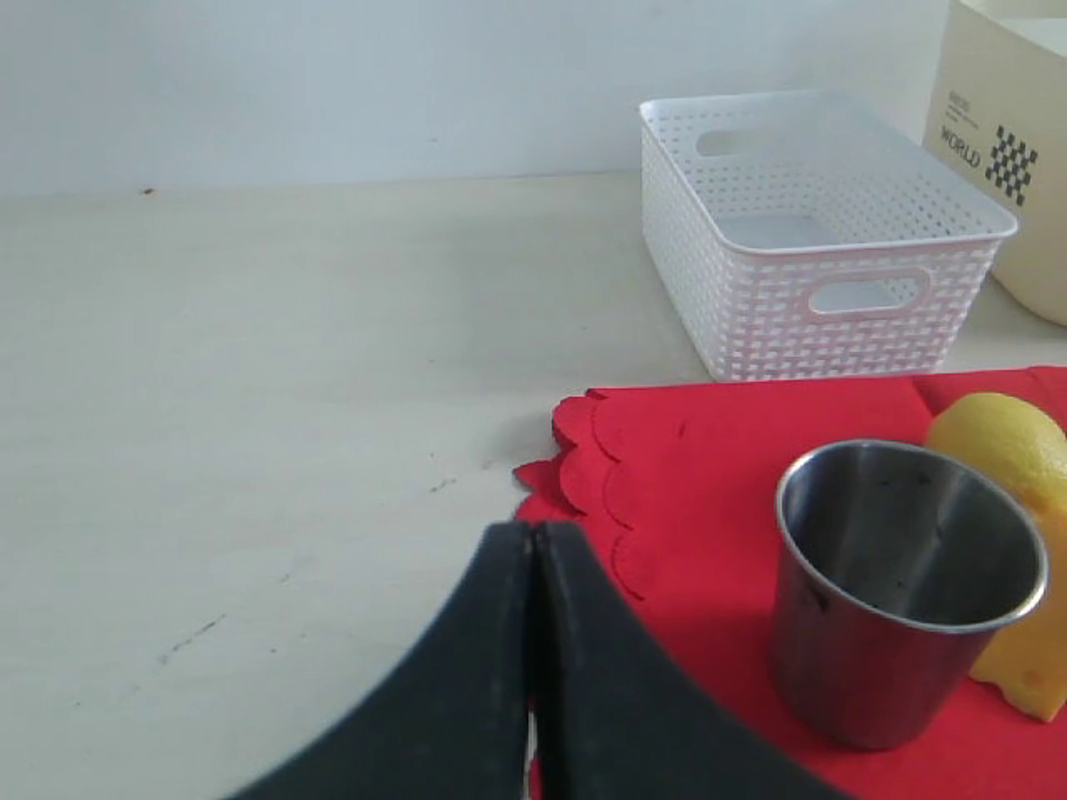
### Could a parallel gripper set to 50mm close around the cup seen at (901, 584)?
No

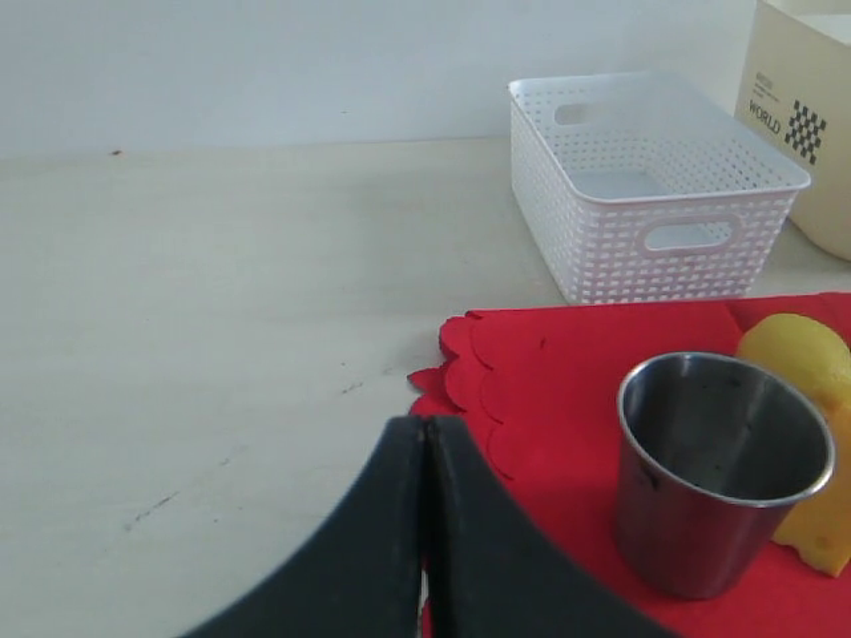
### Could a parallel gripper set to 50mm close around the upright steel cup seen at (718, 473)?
No

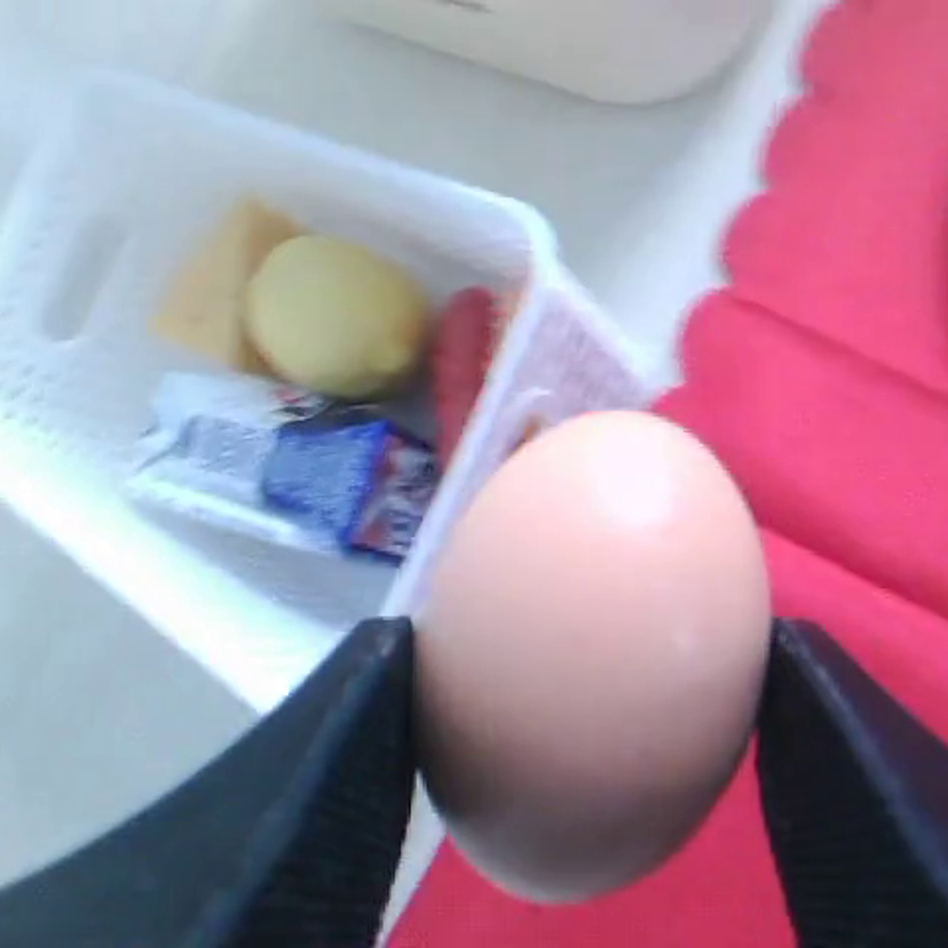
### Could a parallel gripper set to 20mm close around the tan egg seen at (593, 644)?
No

